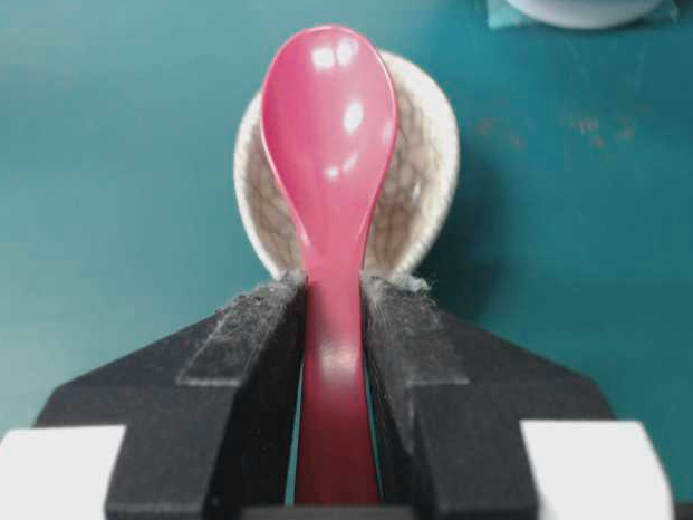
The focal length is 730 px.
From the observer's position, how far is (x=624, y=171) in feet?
0.71

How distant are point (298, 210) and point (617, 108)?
11.8cm

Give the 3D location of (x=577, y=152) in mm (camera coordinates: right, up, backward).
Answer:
(71, 33, -223)

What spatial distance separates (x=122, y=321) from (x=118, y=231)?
33 mm

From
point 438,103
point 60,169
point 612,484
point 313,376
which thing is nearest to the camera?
point 612,484

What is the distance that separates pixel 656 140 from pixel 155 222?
156 mm

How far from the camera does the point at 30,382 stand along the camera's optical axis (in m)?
0.20

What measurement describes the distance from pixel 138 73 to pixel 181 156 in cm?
4.6

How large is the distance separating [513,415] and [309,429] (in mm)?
72

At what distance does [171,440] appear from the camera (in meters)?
0.07

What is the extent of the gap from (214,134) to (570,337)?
5.15 inches

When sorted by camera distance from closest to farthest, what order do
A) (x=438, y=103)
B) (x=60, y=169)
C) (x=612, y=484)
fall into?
(x=612, y=484)
(x=438, y=103)
(x=60, y=169)

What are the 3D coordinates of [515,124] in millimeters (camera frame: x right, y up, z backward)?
(54, 43, -231)

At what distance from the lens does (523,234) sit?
20.8 cm

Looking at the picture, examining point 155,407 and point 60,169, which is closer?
point 155,407

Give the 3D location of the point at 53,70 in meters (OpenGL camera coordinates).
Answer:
(-0.108, 0.070, -0.267)

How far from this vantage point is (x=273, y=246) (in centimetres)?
19.1

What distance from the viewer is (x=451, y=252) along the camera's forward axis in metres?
0.21

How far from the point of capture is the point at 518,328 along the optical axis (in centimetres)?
19.2

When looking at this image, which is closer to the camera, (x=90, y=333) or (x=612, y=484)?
(x=612, y=484)

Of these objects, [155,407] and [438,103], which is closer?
[155,407]

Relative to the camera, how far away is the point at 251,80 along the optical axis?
254 millimetres

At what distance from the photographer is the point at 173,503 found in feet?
0.22
